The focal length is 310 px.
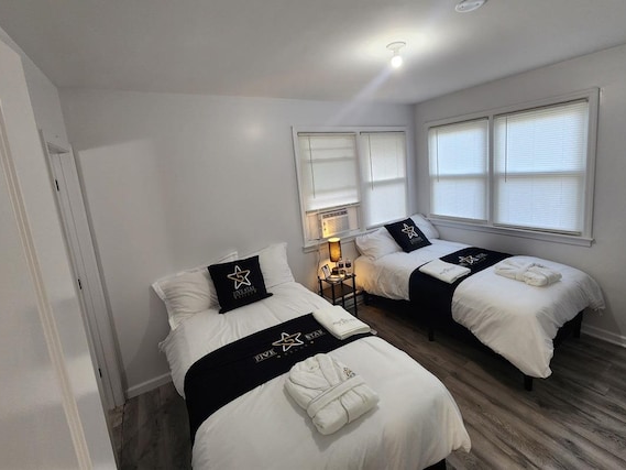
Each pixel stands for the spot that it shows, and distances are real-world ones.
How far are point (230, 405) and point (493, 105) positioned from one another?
12.1 feet

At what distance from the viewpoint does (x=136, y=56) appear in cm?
192

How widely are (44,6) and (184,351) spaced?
6.30 ft

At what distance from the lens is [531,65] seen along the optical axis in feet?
9.03

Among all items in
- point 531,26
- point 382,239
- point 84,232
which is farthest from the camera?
point 382,239

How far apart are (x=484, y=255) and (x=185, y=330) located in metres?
2.97

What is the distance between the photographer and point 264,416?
148 cm

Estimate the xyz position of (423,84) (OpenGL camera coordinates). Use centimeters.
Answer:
(112, 152, -312)

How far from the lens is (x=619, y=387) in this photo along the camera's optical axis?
2193 mm

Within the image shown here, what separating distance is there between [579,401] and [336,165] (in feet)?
9.76

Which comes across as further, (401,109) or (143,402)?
(401,109)

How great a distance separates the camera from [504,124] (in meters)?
3.25

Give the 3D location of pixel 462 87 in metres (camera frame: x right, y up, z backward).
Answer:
(1.66, 1.63, -3.40)

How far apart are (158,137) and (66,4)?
4.46 ft

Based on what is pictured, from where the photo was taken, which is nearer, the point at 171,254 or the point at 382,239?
the point at 171,254

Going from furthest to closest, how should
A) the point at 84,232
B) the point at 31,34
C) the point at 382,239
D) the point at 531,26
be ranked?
the point at 382,239, the point at 84,232, the point at 531,26, the point at 31,34

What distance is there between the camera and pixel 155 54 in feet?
6.27

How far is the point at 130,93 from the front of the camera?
253cm

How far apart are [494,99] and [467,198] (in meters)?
1.13

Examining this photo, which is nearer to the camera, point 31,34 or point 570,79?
point 31,34

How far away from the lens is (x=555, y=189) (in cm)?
297

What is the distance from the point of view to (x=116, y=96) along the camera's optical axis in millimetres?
2486

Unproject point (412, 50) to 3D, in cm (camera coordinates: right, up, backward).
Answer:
(69, 129, -215)
